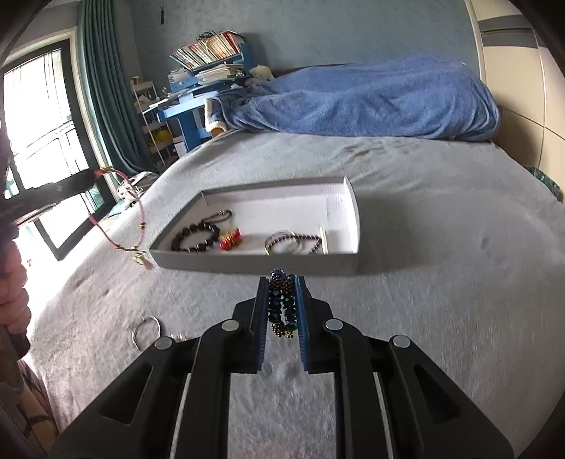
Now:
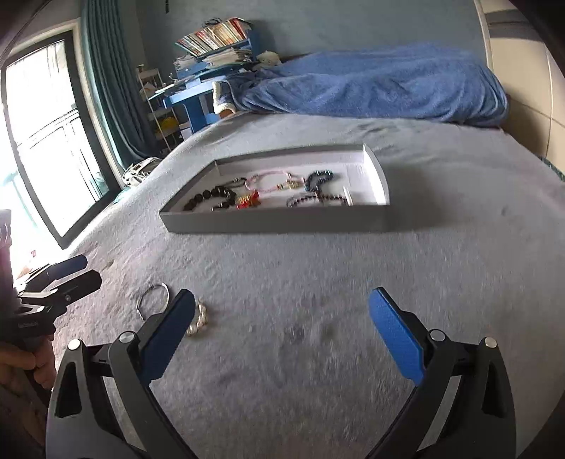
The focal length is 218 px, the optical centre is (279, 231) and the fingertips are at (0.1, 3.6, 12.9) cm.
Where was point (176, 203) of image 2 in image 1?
[165, 238]
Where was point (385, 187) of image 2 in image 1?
[358, 231]
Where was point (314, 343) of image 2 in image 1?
[280, 379]
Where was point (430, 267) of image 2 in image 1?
[395, 311]
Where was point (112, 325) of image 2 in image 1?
[111, 352]
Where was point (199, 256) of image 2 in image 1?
[185, 293]
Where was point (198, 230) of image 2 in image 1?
[185, 267]
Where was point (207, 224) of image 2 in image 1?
[192, 263]
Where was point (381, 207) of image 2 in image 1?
[349, 254]
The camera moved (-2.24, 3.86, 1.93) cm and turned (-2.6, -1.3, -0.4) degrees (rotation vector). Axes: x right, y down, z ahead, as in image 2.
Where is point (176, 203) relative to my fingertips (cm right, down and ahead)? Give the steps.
Match in image 1: (165, 238)
Lens distortion: too large to triangulate
Depth by eye ≈ 31.1 cm
Right of the camera ≈ -16.1 cm
Down from the camera ≈ -4.4 cm
Offset = (right, down, depth) - fingertips = (-16.1, -4.4, 31.1) - (0.1, 3.6, 12.9) = (-16.2, -8.0, 18.2) cm
Between the fingers? no
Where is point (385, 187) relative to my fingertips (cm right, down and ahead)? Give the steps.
Match in image 1: (358, 231)
Lens distortion: too large to triangulate
Depth by eye ≈ 21.8 cm
Right of the camera ≈ 11.8 cm
Down from the camera ≈ -5.0 cm
Offset = (right, down, depth) - fingertips = (11.8, -5.0, 21.8) - (0.1, 3.6, 12.9) = (11.7, -8.6, 8.9) cm
Between the fingers? no
